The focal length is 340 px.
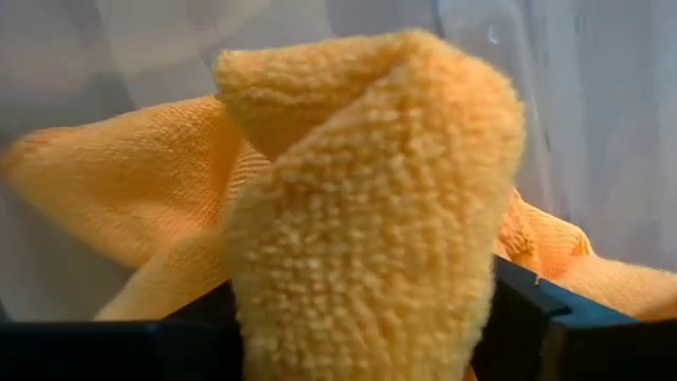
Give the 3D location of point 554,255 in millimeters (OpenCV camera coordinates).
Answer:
(75, 23, 123)

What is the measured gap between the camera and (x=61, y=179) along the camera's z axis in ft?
0.378

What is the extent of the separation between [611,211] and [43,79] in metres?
0.260

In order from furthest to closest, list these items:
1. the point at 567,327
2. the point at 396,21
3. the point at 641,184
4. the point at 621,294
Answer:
the point at 641,184 → the point at 396,21 → the point at 621,294 → the point at 567,327

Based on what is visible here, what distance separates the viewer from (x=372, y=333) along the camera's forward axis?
58mm

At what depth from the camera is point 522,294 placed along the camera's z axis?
0.067 m

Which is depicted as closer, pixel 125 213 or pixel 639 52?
pixel 125 213

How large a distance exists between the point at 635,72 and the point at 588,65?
0.071 ft

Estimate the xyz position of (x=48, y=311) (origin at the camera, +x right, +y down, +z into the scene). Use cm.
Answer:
(-14.3, 5.8, 16.4)

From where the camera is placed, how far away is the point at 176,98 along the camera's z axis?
0.471 ft

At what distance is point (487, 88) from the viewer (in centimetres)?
6.2

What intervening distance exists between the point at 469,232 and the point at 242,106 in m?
0.051

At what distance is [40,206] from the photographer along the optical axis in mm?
122

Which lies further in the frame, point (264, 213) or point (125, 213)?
point (125, 213)

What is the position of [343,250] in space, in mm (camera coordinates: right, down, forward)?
(0, 10, 59)

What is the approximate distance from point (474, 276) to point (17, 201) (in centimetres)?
19.2

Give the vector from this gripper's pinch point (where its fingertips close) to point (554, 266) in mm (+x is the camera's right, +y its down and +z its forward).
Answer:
(64, 8, 12)

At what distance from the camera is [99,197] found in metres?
0.118

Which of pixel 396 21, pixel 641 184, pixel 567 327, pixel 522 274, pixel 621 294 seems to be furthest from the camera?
pixel 641 184

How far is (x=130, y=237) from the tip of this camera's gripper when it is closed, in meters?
0.088

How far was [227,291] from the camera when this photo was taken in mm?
67

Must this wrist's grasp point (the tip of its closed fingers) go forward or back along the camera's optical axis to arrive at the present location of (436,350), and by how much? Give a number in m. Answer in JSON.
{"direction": "back", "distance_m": 0.049}

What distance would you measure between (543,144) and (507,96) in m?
0.109

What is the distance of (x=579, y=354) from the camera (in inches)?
2.05

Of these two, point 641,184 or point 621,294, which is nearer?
point 621,294

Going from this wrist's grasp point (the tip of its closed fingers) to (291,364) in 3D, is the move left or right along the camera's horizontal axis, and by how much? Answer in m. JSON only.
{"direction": "left", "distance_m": 0.020}
